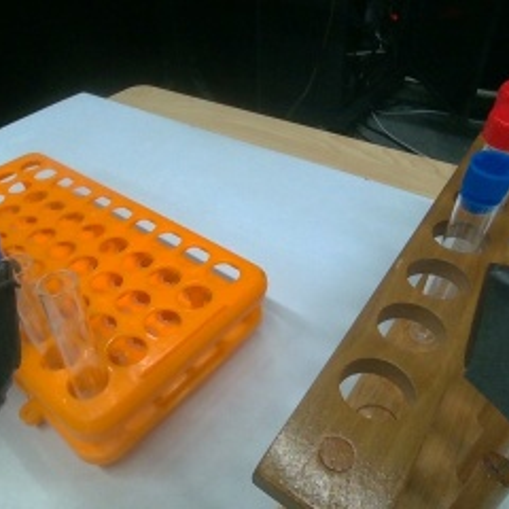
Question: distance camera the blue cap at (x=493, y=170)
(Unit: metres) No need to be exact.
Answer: 0.16

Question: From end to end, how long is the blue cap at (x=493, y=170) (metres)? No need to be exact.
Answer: 0.02

